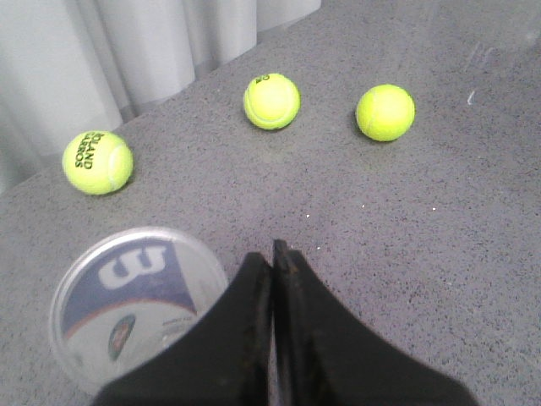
In the depth comparison of pixel [349, 35] and pixel [117, 87], the closer one is pixel [117, 87].
The distance from the camera to pixel [369, 71] is 597 mm.
Measured from the camera, pixel [364, 379] is 61 mm away.
